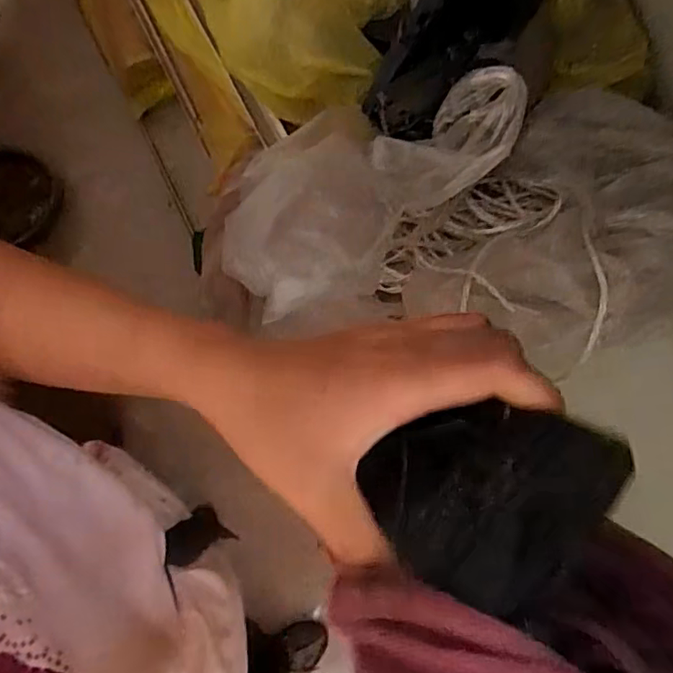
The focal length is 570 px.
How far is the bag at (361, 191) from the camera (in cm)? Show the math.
Opposite edges: (226, 275), (524, 82)
Real size ≈ 21.0 cm
Size in the image = √((524 - 226)² + (275 - 82)²) = 355 px
Depth = focal length · real size / size in the image = 570 · 21.0 / 355 = 33.7 cm
